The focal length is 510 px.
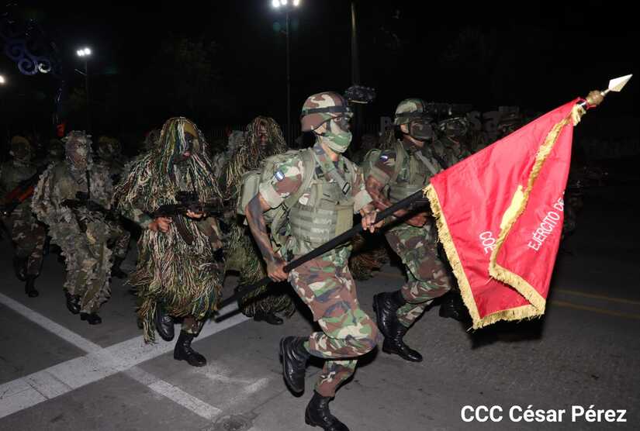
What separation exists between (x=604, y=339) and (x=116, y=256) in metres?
6.26

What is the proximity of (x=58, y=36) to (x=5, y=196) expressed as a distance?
31.4 metres

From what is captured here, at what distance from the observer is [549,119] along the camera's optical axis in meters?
2.84

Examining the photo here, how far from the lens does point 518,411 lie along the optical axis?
3.61 meters

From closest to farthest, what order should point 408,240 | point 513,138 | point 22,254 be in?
point 513,138
point 408,240
point 22,254

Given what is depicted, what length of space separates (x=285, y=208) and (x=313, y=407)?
1.38 m

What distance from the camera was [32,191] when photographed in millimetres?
7078

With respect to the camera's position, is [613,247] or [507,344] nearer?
[507,344]

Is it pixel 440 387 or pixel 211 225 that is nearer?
pixel 440 387

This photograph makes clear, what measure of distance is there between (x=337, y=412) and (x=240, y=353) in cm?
130

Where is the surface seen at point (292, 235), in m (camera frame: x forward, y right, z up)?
(3.66, -0.20, -0.14)

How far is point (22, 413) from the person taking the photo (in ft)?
11.9

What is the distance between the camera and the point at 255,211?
3.44 meters

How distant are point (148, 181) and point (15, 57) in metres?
14.7

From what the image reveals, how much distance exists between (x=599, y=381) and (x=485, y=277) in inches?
71.7

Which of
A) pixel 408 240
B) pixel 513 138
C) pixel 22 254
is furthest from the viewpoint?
pixel 22 254

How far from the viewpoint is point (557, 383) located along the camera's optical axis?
3.98 m

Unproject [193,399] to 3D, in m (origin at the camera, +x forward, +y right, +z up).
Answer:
(3.82, -0.96, -1.39)

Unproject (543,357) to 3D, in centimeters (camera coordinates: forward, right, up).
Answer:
(443, 196, -125)

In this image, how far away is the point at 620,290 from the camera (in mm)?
6285

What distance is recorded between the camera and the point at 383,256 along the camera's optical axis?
7.15 meters

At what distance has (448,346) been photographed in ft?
15.4

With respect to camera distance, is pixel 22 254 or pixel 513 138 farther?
pixel 22 254
